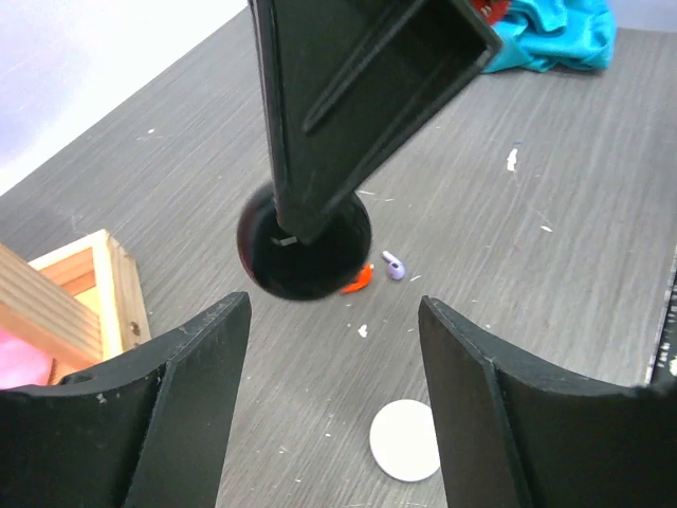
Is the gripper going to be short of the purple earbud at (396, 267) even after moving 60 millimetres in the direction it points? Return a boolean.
true
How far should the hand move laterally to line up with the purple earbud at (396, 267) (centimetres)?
5.1 centimetres to the right, more or less.
